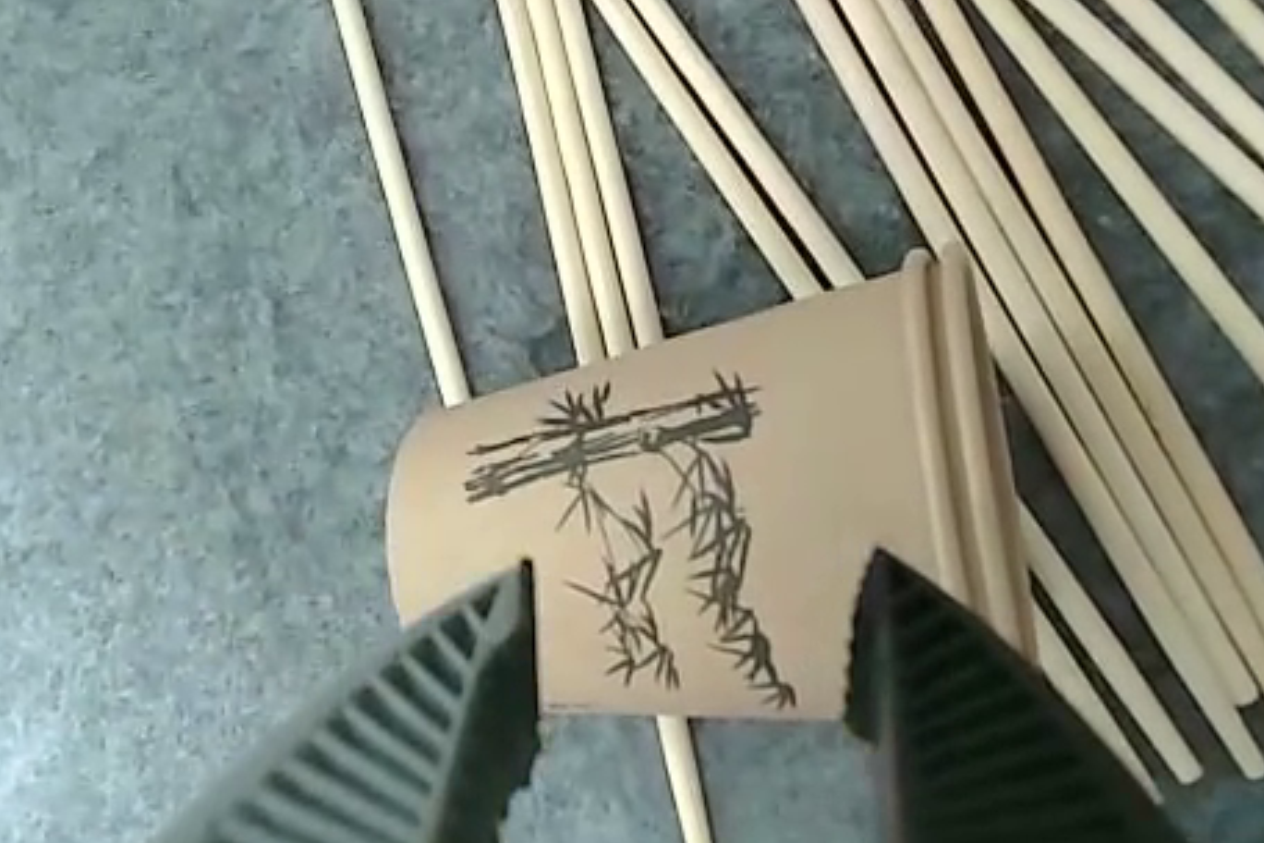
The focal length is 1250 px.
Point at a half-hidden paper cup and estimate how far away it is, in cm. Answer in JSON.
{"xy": [702, 489], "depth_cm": 17.6}
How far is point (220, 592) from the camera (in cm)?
26.3
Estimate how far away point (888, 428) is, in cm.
16.2
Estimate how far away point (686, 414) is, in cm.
18.0
